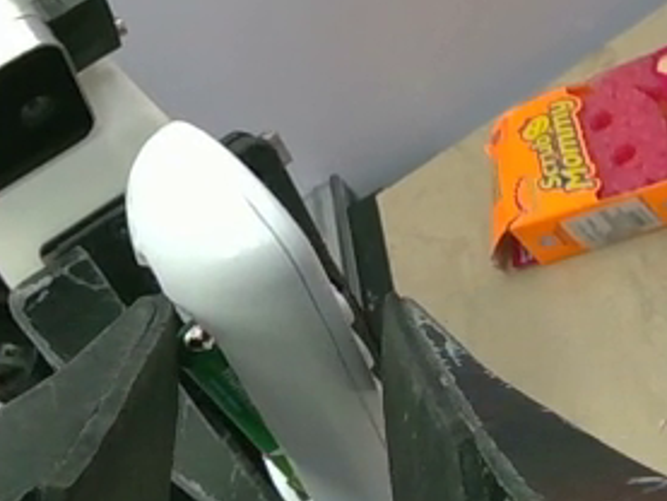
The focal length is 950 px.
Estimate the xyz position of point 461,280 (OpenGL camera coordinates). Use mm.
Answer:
(86, -20, -654)

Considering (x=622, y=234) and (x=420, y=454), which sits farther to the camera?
(x=622, y=234)

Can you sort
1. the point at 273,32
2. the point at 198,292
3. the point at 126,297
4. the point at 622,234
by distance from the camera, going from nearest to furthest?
the point at 198,292
the point at 126,297
the point at 622,234
the point at 273,32

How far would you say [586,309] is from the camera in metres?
0.574

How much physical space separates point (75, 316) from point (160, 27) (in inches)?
19.66

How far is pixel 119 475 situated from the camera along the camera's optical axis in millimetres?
93

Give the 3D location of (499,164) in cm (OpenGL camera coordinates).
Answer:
(10.8, 5.6, -62.5)

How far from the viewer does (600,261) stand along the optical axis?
585 mm

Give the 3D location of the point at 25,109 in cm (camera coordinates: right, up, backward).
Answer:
(-7.0, 3.2, -21.1)

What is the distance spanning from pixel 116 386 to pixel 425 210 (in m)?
0.623

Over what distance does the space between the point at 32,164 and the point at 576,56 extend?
575 millimetres

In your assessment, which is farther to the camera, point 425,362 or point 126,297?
point 126,297

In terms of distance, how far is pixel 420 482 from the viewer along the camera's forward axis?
0.355 ft

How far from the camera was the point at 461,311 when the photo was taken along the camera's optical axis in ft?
2.098

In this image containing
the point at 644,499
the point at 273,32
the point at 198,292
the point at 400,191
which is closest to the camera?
the point at 644,499

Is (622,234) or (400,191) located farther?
(400,191)

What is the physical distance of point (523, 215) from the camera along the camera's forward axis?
0.585m

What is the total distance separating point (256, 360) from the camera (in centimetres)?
14.1

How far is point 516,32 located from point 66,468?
670 millimetres

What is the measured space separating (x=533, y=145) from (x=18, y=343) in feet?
1.213

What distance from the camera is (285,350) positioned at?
0.456ft

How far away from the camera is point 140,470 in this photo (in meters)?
0.106

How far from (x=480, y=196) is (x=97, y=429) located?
1.997 ft
